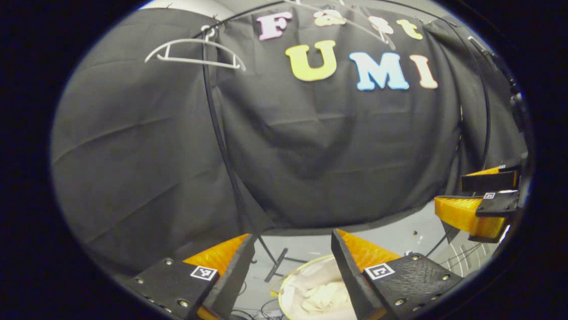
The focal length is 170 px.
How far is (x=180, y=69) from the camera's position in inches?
25.18

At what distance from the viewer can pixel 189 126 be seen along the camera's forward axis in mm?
750

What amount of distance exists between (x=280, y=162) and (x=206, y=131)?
1.604 ft

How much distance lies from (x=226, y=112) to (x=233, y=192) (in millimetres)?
588

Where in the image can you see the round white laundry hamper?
[290,276]

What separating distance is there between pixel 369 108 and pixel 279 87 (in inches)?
20.41

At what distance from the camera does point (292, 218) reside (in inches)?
44.10

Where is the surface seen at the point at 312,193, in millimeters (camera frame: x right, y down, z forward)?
(180, 244, 996)

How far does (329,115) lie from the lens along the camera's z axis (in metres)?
0.813

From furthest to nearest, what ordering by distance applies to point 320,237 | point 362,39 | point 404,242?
point 320,237
point 404,242
point 362,39

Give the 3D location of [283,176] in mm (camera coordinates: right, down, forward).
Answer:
(-2, 115, 991)

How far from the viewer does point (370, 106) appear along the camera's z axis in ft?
2.447

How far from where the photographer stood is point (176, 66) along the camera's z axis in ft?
2.007

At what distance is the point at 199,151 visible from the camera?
815 mm

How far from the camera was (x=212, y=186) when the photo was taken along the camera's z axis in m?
0.885

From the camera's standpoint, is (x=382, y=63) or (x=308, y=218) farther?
(x=308, y=218)

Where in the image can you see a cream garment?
(323, 296)

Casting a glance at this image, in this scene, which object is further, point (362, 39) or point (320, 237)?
point (320, 237)

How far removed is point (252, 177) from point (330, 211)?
585 millimetres

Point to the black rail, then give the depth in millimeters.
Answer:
(214,118), 501 millimeters
